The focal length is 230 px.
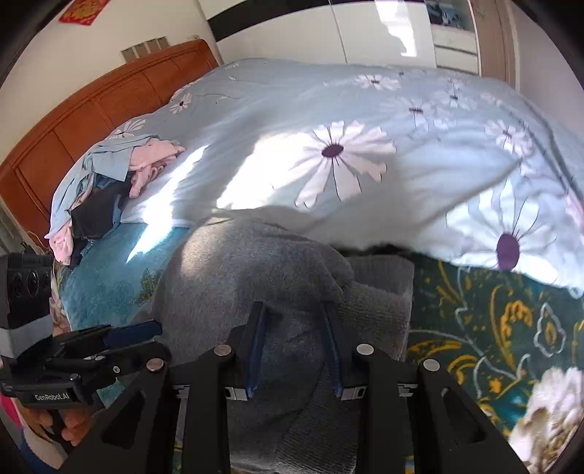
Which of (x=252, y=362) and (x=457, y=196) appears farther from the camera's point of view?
(x=457, y=196)

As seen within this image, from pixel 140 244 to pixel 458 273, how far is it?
42.6cm

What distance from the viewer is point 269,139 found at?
1.204 feet

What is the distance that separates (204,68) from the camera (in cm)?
114.4

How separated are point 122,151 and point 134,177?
0.087 metres

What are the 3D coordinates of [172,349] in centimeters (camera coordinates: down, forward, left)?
(7.1, 13.4, 8.5)

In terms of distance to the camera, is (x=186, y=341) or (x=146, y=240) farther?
(x=146, y=240)

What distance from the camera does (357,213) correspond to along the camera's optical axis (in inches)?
7.95

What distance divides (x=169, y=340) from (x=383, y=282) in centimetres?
15.9

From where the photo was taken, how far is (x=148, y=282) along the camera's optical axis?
24.5 cm

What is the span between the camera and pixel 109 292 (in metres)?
0.264

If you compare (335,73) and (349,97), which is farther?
(335,73)

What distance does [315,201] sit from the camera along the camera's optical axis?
0.746ft

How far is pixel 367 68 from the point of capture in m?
0.767

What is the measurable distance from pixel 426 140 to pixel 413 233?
0.164m

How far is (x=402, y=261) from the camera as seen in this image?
5.99 inches

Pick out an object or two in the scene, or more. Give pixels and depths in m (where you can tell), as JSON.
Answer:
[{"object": "wooden headboard", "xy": [91, 109]}, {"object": "flowered quilt", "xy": [365, 128], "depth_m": 0.296}, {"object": "garment", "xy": [237, 274], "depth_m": 0.130}]

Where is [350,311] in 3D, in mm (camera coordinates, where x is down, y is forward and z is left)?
(32, 112, -32)
